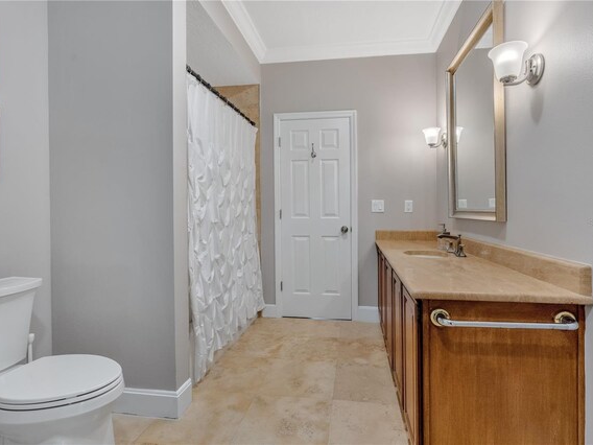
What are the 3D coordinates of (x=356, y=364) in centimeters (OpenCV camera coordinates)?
(42, 100, 241)

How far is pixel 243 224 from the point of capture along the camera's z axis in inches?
116

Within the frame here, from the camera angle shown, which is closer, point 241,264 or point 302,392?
point 302,392

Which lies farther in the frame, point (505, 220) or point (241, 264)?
point (241, 264)

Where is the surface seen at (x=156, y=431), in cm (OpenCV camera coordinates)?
(-69, 103, 166)

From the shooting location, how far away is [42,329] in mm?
1840

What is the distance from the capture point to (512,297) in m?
1.16

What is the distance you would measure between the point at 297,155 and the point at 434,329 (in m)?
2.47

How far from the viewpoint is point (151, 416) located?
179cm

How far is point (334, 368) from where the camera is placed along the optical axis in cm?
235

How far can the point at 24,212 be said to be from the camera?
1720mm

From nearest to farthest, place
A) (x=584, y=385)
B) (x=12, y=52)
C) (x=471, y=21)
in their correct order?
(x=584, y=385) < (x=12, y=52) < (x=471, y=21)

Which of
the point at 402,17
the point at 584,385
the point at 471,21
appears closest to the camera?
the point at 584,385

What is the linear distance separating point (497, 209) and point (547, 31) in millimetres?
826

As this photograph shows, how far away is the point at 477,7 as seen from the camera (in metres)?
2.16

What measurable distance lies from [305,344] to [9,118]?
7.83 ft

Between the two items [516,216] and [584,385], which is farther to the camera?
[516,216]

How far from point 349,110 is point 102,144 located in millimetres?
2266

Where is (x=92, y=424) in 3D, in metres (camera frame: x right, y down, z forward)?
(-0.76, 0.75, 1.25)

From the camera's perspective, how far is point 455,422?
1.20 m

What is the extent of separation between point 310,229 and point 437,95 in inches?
67.7

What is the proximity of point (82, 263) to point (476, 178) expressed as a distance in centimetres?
238

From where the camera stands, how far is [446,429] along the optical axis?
121 cm
